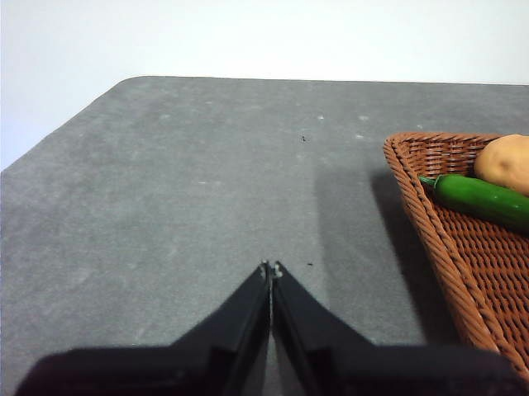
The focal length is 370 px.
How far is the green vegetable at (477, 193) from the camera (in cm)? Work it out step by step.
Physical span ≈ 3.1 cm
Endpoints: (471, 214), (482, 180)
Span in pixels = √((482 - 471)² + (214 - 180)²) = 36 px
Distance from the camera = focal length × physical span / span in pixels = 370 × 3.1 / 36 = 31.9 cm
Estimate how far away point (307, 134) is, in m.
0.52
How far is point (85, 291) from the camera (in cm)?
27.6
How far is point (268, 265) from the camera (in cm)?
13.0
